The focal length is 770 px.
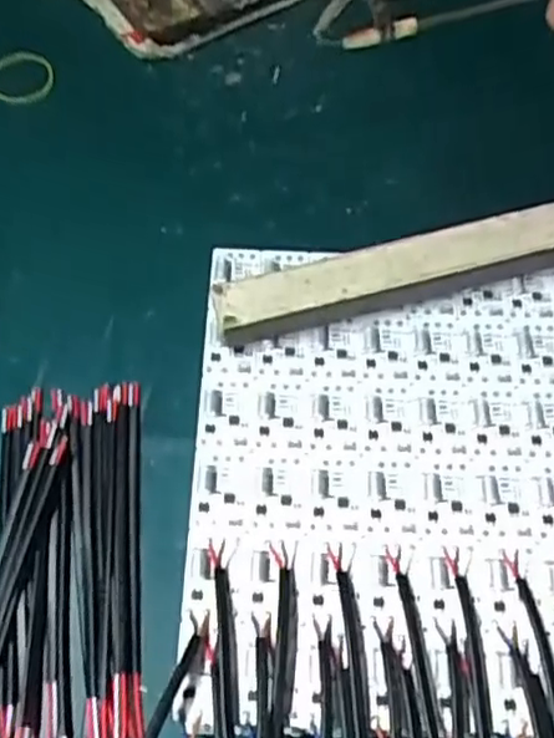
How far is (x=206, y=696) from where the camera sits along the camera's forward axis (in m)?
0.294

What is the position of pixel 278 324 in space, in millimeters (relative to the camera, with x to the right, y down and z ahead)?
(1, -21, 372)

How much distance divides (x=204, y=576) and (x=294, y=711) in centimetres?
6.6

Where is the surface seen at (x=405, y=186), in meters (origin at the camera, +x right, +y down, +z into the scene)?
(0.077, -0.109, 0.476)

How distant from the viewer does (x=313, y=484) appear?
0.344 metres

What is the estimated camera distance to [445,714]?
0.955 feet

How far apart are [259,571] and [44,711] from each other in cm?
10.8

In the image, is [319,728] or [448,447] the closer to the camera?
[319,728]

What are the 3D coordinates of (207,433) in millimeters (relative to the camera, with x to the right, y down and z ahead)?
(-33, 31, 358)

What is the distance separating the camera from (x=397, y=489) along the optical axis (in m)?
0.345

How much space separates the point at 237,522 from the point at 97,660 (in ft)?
0.277

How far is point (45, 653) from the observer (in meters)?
0.322

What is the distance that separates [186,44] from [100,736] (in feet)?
1.420

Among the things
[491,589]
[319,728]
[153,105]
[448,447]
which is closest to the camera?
[319,728]

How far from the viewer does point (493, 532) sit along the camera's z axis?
334 mm

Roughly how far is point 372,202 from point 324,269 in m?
0.113

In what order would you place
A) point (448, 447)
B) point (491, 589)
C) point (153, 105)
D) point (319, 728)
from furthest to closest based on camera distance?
point (153, 105) > point (448, 447) > point (491, 589) > point (319, 728)

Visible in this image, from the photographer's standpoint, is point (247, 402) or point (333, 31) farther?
point (247, 402)

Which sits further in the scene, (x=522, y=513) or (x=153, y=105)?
(x=153, y=105)

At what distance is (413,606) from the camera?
0.317 m

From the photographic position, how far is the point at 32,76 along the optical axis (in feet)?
1.694

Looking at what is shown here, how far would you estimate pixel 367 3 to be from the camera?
330mm

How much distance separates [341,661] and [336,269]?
0.606 ft
